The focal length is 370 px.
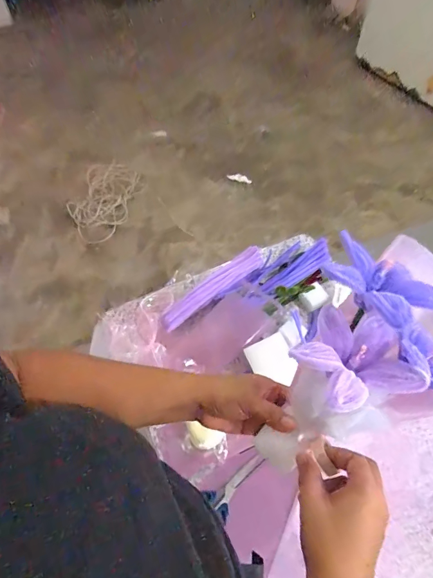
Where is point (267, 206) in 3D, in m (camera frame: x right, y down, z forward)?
(0.325, -0.521, 2.388)

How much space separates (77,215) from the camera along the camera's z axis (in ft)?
6.90

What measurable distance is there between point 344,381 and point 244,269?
0.58 metres

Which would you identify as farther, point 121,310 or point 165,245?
point 165,245

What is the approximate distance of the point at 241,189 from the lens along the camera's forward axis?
2.38m

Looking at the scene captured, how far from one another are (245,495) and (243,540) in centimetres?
7.0

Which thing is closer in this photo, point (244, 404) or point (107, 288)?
point (244, 404)

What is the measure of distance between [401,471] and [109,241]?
1885 mm

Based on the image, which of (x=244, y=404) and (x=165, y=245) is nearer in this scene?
(x=244, y=404)

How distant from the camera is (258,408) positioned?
0.39 m

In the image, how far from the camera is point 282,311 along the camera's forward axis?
33.97 inches

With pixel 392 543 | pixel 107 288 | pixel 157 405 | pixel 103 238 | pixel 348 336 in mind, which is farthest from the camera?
pixel 103 238

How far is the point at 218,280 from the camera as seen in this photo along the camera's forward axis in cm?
86.7

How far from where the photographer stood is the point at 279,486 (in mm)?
622

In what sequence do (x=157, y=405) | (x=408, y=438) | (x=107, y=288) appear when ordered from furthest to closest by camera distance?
(x=107, y=288) > (x=408, y=438) > (x=157, y=405)

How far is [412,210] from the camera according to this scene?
2.38m

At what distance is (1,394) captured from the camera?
0.29 meters

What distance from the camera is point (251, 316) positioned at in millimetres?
843

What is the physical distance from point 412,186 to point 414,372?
99.96 inches

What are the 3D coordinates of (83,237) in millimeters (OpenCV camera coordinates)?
(-761, -289, 2117)

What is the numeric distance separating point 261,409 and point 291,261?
0.60 meters

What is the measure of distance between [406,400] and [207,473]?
419 mm

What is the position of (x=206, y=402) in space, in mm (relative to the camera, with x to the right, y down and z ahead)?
(-11, 127, 401)
